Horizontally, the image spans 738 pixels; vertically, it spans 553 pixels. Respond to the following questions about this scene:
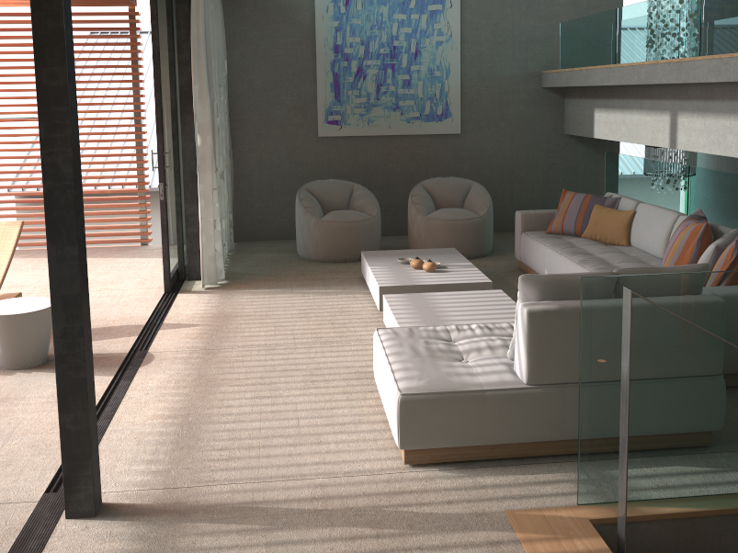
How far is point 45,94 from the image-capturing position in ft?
10.2

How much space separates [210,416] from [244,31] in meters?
5.93

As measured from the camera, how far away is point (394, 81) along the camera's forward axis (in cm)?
947

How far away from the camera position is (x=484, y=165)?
985 centimetres

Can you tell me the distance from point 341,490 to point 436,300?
2.39 meters

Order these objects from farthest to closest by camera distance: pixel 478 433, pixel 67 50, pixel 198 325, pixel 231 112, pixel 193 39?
pixel 231 112, pixel 193 39, pixel 198 325, pixel 478 433, pixel 67 50

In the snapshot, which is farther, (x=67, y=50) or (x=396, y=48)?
(x=396, y=48)

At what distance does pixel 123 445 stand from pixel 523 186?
6.86m

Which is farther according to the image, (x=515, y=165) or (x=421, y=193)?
(x=515, y=165)

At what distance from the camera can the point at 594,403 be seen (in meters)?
3.42

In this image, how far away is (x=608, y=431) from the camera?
346cm

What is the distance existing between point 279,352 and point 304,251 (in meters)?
3.05

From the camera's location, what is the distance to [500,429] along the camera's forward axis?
384 centimetres

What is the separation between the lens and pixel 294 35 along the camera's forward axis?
9271 mm

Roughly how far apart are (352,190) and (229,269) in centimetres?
170

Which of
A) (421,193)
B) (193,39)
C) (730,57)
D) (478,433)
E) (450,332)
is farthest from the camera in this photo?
(421,193)

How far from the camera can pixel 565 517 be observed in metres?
3.42

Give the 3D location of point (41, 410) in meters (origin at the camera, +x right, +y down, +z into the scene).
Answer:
(-1.85, 0.75, 4.71)

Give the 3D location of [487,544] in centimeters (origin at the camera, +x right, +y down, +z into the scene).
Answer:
(46, 103, 324)

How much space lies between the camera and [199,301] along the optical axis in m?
6.96

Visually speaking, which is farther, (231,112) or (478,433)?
(231,112)

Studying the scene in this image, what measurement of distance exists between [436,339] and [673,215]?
288 centimetres

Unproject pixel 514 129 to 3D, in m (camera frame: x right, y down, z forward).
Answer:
(1.77, -1.79, 9.79)
